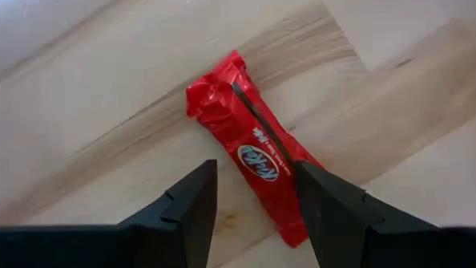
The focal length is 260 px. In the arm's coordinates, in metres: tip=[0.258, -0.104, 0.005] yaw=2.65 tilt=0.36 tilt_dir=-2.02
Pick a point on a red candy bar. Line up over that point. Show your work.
Red candy bar: at (251, 143)
Going straight down, the gripper lands at: (257, 169)
Offset right in the image ≈ -0.003 m
Offset up in the image ≈ 0.011 m
Image right, in the arm's axes = (cos(yaw), sin(yaw)) = (cos(2.65), sin(2.65)) = (-0.882, 0.472)
Image up, in the arm's axes = (-sin(yaw), cos(yaw)) = (-0.472, -0.882)
Move = offset right · image right + offset up · image up = -0.003 · (-0.882, 0.472) + 0.011 · (-0.472, -0.882) = (-0.003, -0.011) m
New position = tip + move = (0.258, -0.104) + (-0.003, -0.011) = (0.255, -0.115) m
Length of the move = √((-0.003)² + (-0.011)²) = 0.011 m
Already lined up (within 0.02 m)? 0.011 < 0.02, so yes
